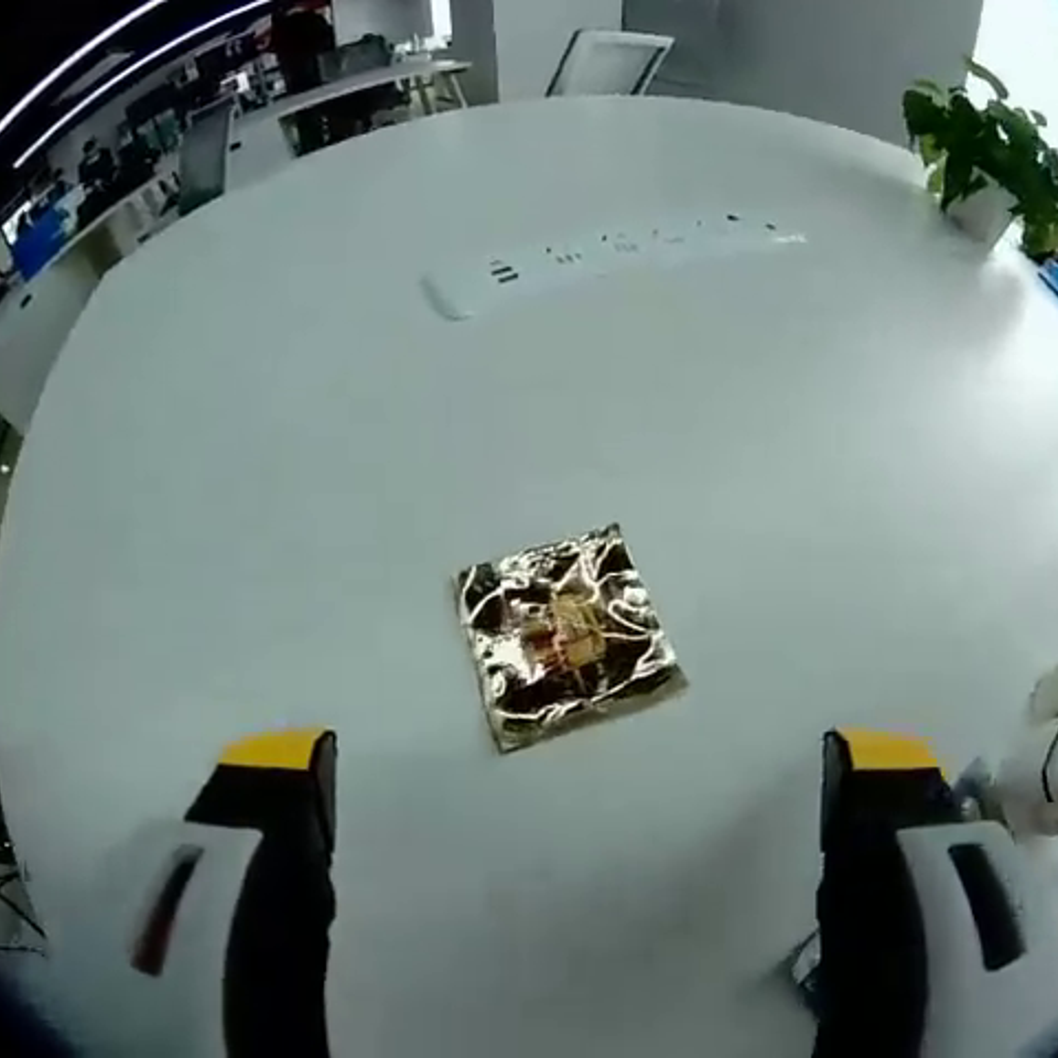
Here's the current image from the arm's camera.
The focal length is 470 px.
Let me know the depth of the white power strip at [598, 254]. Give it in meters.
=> Depth: 0.263 m.
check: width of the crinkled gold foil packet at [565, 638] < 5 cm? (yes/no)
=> No.
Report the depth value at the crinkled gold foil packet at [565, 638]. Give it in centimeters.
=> It's 15.6 cm away.
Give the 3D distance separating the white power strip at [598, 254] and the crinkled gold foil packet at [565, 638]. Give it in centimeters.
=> My estimate is 24.1 cm.
